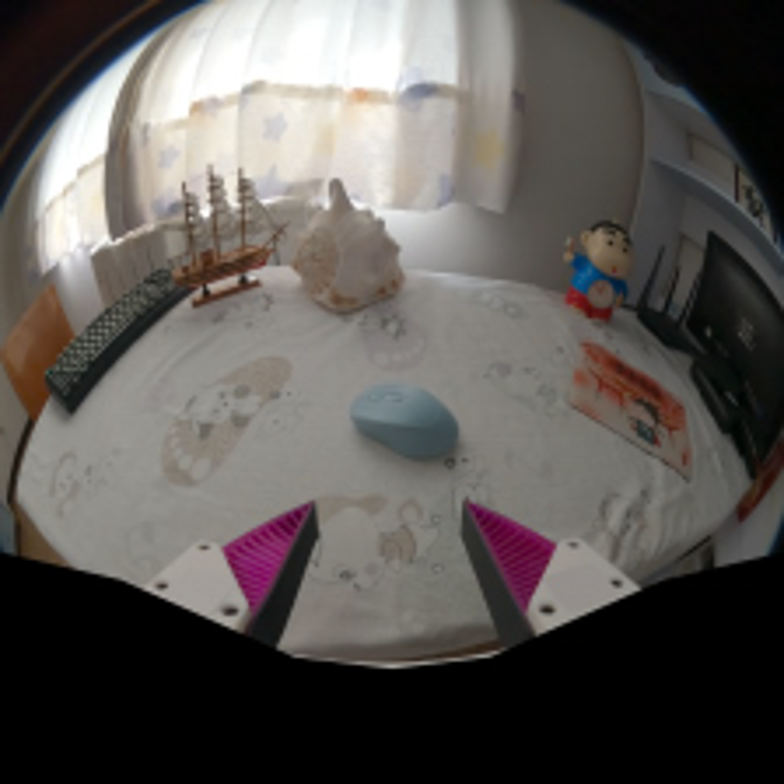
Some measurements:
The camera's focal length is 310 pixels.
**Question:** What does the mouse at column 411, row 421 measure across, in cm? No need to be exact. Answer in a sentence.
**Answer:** Width-wise, the mouse at column 411, row 421 comes in at 6 cm.

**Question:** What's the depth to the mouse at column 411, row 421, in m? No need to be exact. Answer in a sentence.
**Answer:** The distance from the camera to the mouse at column 411, row 421 is 0.26 m.

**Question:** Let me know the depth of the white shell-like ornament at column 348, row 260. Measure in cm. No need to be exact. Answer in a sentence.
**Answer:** The white shell-like ornament at column 348, row 260 lies at roughly 40 cm from the camera.

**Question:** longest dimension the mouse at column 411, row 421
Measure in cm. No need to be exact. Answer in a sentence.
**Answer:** Lengthwise, the mouse at column 411, row 421 comes in at around 10 cm.

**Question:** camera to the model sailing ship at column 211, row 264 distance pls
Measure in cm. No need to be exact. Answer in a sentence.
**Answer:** Along the camera's viewing axis, the model sailing ship at column 211, row 264 is 39 cm out.

